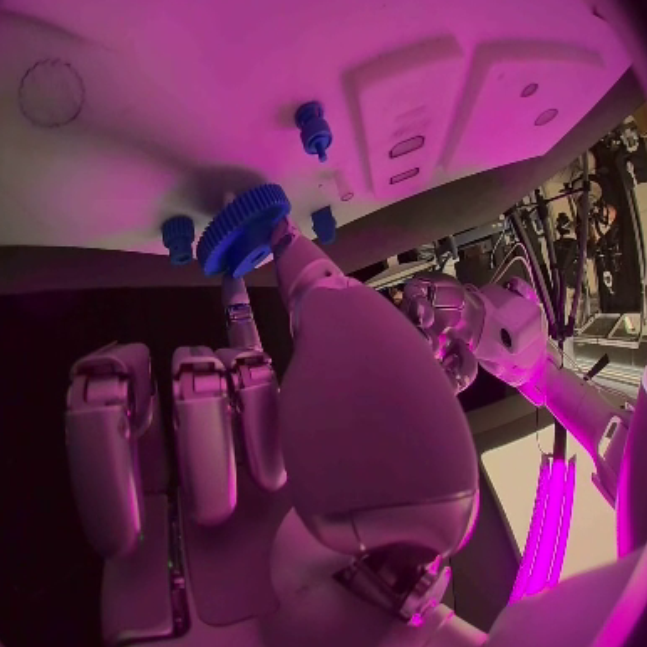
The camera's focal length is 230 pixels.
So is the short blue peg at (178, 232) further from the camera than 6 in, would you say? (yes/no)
No
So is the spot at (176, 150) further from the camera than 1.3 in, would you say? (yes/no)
Yes
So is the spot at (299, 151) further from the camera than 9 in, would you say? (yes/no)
No
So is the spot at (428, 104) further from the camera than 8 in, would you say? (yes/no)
No
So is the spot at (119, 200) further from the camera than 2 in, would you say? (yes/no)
Yes
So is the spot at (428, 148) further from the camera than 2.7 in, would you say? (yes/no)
Yes
